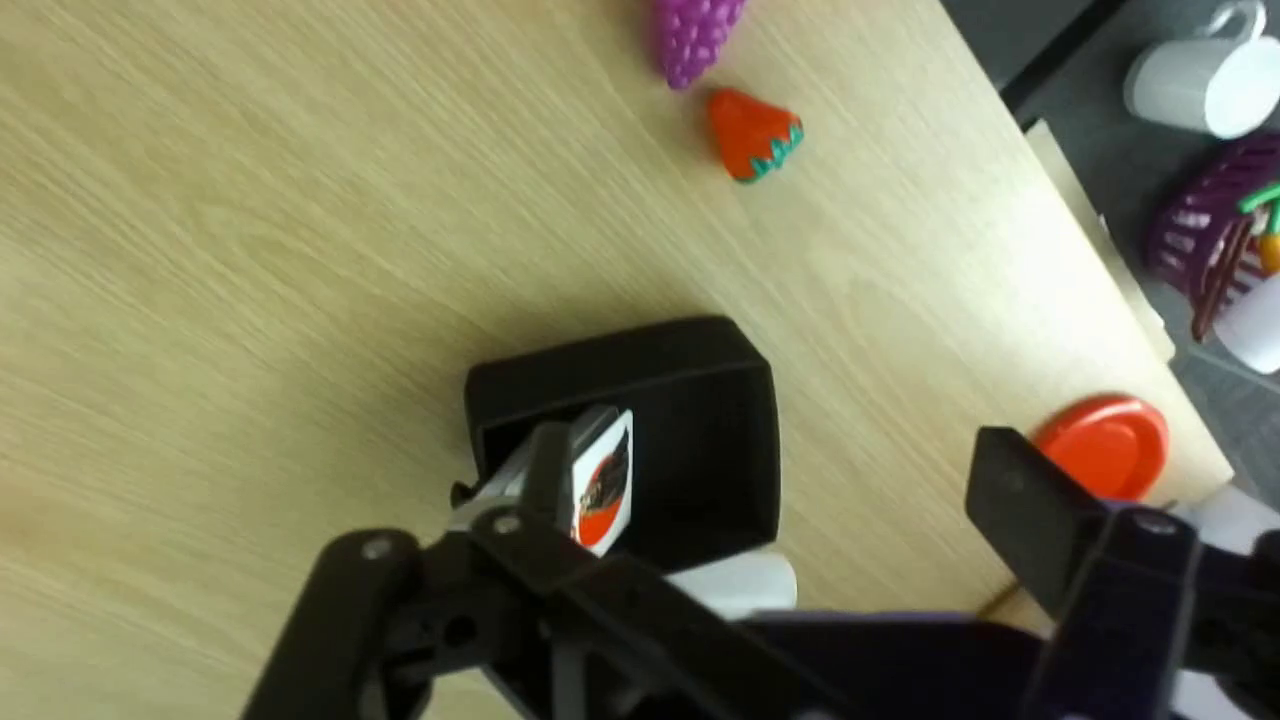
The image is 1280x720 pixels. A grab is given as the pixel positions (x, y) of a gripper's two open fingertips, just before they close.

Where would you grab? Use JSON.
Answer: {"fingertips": [[704, 97], [788, 167]]}

